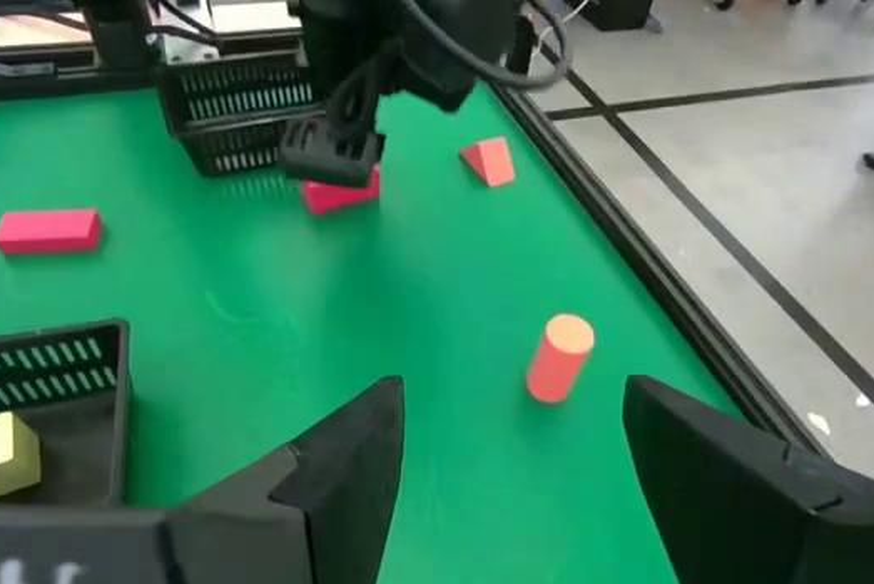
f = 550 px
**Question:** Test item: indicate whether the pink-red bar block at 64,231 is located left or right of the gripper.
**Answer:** left

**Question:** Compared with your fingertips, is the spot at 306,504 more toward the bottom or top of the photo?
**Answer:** bottom

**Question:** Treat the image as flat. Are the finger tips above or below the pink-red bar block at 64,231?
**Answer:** below

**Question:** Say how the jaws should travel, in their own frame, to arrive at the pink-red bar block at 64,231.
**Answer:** left 0.300 m, down 0.031 m and forward 0.286 m

